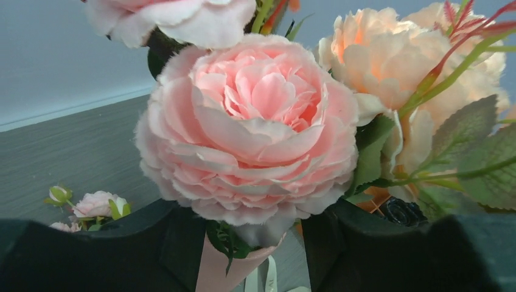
A scan reads the image's pixels row by row starting from the bottom. Which does it reach first, the flower at (246, 129) or the vase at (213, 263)?
Answer: the vase
Would the camera flash's light be stronger by the time it reached the flower at (246, 129) than at the vase?
Answer: yes
